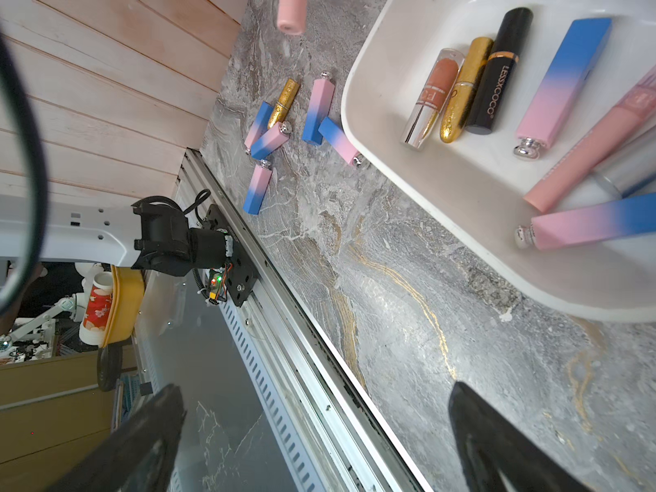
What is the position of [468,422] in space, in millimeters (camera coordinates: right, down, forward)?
(43, 50, 86)

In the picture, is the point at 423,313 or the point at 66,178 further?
the point at 66,178

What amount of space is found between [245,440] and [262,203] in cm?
33.2

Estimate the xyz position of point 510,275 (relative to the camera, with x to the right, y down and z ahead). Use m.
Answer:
(0.100, 0.015, 0.154)

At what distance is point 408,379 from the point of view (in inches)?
10.03

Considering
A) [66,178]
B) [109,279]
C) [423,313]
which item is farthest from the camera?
[109,279]

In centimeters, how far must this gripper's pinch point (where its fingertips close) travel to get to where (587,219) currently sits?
18.4

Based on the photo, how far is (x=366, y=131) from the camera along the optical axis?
0.806ft

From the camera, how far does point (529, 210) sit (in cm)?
20.2

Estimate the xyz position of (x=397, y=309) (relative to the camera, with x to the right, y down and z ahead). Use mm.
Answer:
(66, 56, 266)

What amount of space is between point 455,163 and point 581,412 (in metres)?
0.18

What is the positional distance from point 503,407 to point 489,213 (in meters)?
0.13

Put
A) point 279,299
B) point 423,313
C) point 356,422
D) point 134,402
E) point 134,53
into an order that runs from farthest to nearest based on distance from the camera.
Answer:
point 134,402 > point 134,53 > point 279,299 > point 356,422 > point 423,313

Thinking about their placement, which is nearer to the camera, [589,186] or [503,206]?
[589,186]

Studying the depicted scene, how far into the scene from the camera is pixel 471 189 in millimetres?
230

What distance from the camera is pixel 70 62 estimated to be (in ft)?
1.50

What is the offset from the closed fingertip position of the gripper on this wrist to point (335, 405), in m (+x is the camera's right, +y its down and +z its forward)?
(0.010, 0.117, 0.214)

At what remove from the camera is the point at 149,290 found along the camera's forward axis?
0.75m

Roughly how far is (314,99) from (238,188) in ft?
0.70

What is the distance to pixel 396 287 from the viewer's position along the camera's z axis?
0.883 feet

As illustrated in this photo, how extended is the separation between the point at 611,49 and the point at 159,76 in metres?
0.66

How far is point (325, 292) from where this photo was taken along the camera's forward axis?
0.33 metres

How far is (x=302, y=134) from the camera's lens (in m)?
0.35

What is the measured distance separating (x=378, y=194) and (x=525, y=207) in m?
0.13

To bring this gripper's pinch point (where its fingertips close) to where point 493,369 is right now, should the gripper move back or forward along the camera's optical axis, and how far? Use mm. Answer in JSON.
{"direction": "forward", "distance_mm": 116}

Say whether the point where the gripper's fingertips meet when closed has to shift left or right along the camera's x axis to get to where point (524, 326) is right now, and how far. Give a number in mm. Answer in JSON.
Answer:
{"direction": "right", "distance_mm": 142}

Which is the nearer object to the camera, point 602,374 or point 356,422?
point 602,374
